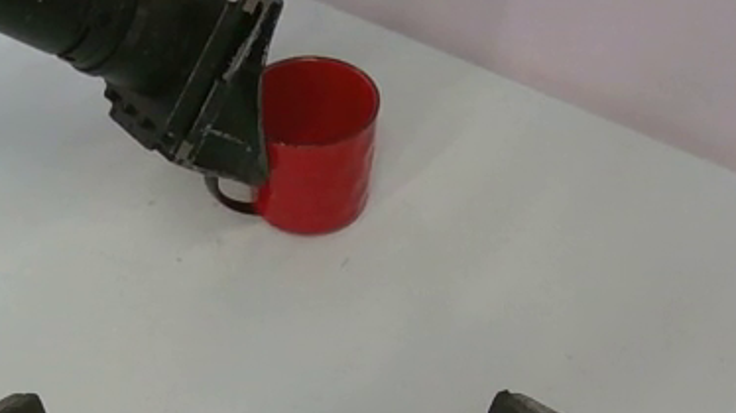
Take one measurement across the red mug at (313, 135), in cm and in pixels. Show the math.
True span ≈ 11.3 cm
Opposite edges: (270, 223), (349, 65)
Apparent span = √((349 − 270)² + (223 − 65)²) = 177 px
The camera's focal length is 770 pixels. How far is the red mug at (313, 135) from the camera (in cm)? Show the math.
Distance from the camera = focal length × true span ÷ apparent span = 770 × 11.3 ÷ 177 = 49.2 cm
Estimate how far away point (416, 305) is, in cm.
48.5
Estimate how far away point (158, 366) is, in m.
0.47
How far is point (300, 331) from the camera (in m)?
0.48
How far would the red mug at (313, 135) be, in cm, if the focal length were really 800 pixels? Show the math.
Distance from the camera = focal length × true span ÷ apparent span = 800 × 11.3 ÷ 177 = 51.1 cm
